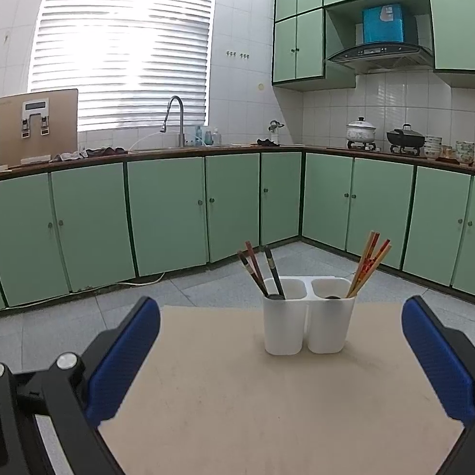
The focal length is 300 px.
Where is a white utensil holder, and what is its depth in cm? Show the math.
Pixel: (304, 294)
Endpoints: (263, 315), (351, 315)
Apparent span = 351 - 263 = 88 px
True span ≈ 14.2 cm
Depth = focal length · true span / apparent span = 300 · 14.2 / 88 = 48.4 cm
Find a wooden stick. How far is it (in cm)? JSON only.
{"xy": [364, 281], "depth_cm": 44.5}
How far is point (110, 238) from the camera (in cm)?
143.8
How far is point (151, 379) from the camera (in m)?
0.386
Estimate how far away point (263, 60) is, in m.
2.476
